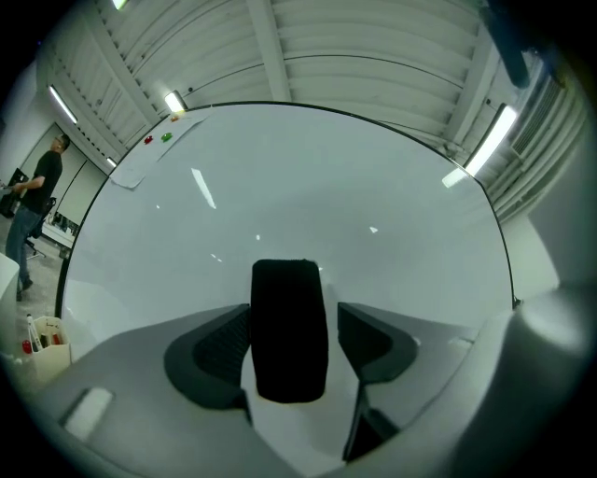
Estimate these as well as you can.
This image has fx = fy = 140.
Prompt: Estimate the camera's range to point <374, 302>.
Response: 4.5 in

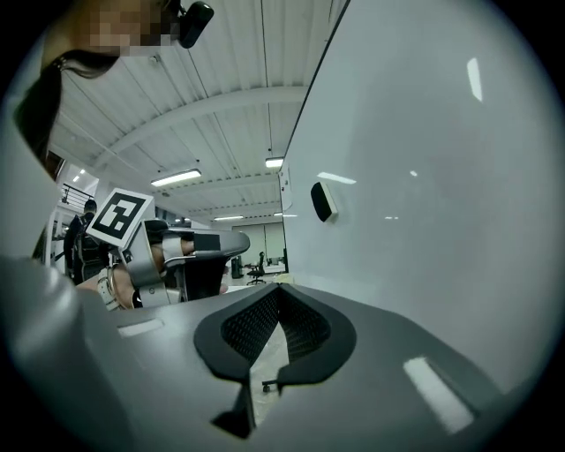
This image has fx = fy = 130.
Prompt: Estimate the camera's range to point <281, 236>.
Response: 159.7 in

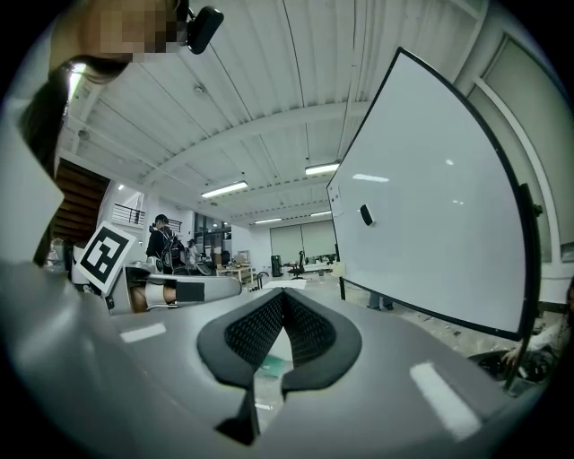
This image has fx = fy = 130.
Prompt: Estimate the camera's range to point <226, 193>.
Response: 130.2 in

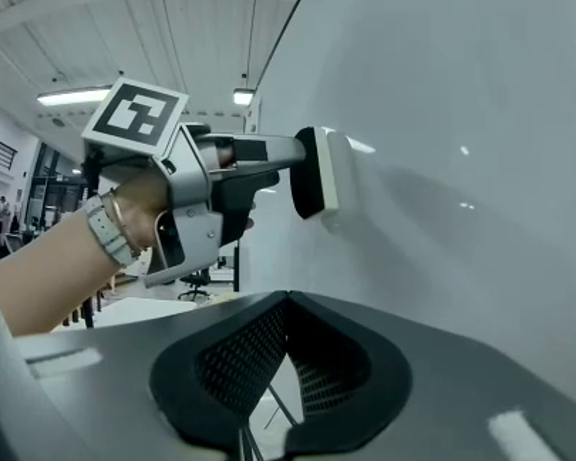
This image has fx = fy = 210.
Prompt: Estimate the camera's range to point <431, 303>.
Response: 5.1 in

